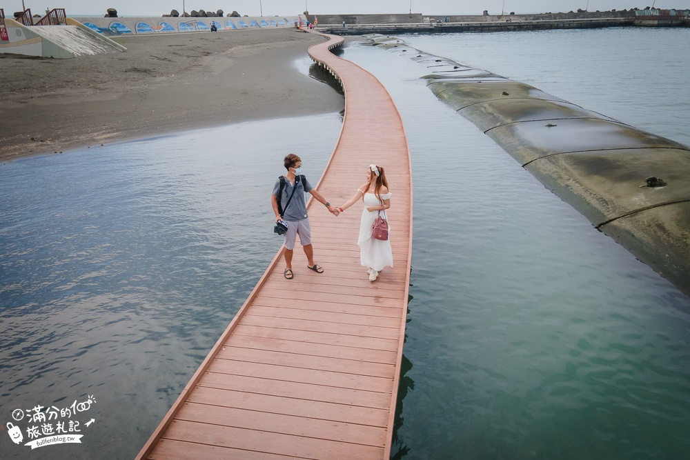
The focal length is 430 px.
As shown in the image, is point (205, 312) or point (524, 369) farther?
point (205, 312)

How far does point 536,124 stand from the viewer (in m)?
20.1

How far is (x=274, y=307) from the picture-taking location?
7434mm

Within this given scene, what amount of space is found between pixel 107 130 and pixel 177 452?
19494 millimetres

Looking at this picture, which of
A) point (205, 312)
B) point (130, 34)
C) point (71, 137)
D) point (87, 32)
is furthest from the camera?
point (130, 34)

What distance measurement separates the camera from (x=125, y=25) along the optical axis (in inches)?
1940

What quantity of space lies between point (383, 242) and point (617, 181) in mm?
9137

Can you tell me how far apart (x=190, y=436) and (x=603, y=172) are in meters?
13.9

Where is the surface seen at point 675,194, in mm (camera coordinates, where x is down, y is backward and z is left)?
(-918, -11203, -8615)

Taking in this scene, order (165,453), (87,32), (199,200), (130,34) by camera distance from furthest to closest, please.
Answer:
(130,34)
(87,32)
(199,200)
(165,453)

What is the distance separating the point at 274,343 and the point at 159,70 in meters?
31.7

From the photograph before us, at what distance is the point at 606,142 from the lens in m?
16.5

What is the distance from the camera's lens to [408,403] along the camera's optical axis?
6.51m

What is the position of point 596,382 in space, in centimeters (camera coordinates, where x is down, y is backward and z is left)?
(242, -681, -399)

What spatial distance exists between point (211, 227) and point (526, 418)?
29.9 feet

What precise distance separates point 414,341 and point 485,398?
1.64m

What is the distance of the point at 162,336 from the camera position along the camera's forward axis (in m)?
8.08

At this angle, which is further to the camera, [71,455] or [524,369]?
[524,369]

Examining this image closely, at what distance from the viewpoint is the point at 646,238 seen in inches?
406

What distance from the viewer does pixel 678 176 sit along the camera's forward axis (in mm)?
12281

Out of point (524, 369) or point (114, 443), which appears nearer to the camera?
point (114, 443)

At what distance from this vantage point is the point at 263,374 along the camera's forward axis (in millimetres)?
6012

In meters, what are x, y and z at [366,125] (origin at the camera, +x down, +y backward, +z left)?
(-4.60, -18.81, -0.95)
